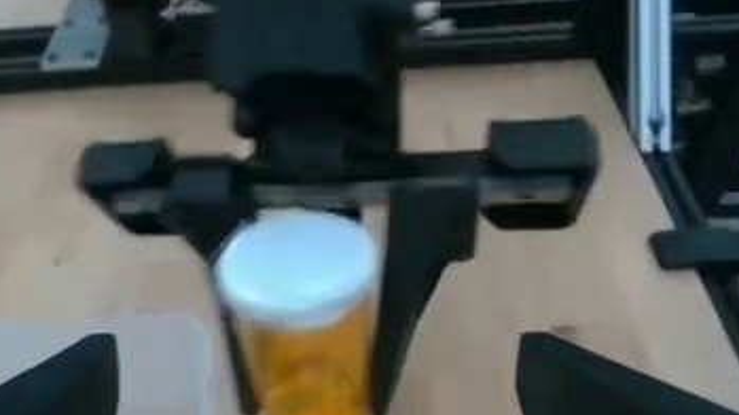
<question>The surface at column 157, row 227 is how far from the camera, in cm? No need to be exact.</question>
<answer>28cm</answer>
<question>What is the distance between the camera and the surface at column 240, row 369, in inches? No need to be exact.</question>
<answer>9in</answer>
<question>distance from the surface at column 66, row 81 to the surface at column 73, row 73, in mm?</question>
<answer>13mm</answer>
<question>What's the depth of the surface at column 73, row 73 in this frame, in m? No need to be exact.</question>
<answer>0.53m</answer>
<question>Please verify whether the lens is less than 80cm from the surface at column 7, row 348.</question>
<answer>Yes</answer>
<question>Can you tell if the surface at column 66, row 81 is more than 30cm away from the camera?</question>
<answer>Yes</answer>
